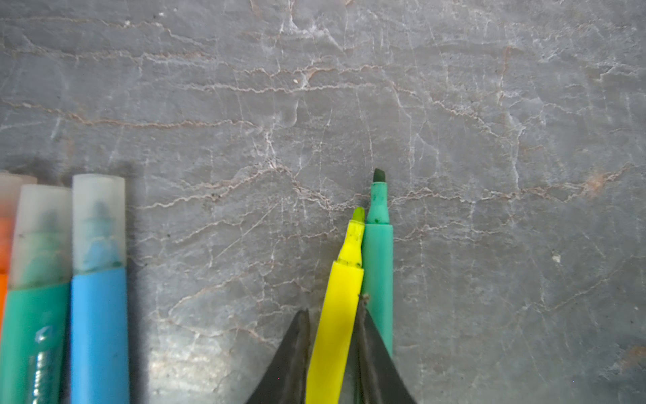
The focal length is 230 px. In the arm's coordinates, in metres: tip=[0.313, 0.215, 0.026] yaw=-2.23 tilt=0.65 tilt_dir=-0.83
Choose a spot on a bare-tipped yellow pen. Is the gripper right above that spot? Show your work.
Bare-tipped yellow pen: at (344, 279)
Where the gripper would land: (327, 321)
Offset right in the image ≈ 0.008 m
Offset up in the image ≈ 0.016 m
Image right, in the arm's axes = (cos(yaw), sin(yaw)) = (cos(-2.23), sin(-2.23)) = (-0.612, -0.790)
Image up, in the arm's axes = (-sin(yaw), cos(yaw)) = (0.790, -0.612)
Move = offset right × image right + offset up × image up = 0.008 × (-0.612, -0.790) + 0.016 × (0.790, -0.612) = (0.008, -0.016) m
Goal = tip + move = (0.313, 0.215) + (0.008, -0.016) = (0.321, 0.199) m
Distance to move = √(0.008² + (-0.016)²) = 0.018 m
Lined up (within 0.02 m)? 0.018 < 0.02, so yes
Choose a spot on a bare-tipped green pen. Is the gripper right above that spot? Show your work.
Bare-tipped green pen: at (379, 262)
Where the gripper would land: (327, 321)
Offset right in the image ≈ 0.024 m
Offset up in the image ≈ 0.023 m
Image right, in the arm's axes = (cos(yaw), sin(yaw)) = (cos(-2.23), sin(-2.23)) = (-0.612, -0.790)
Image up, in the arm's axes = (-sin(yaw), cos(yaw)) = (0.790, -0.612)
Move = offset right × image right + offset up × image up = 0.024 × (-0.612, -0.790) + 0.023 × (0.790, -0.612) = (0.003, -0.033) m
Goal = tip + move = (0.313, 0.215) + (0.003, -0.033) = (0.316, 0.182) m
Distance to move = √(0.003² + (-0.033)²) = 0.033 m
Lined up (within 0.02 m)? 0.033 ≥ 0.02, so no
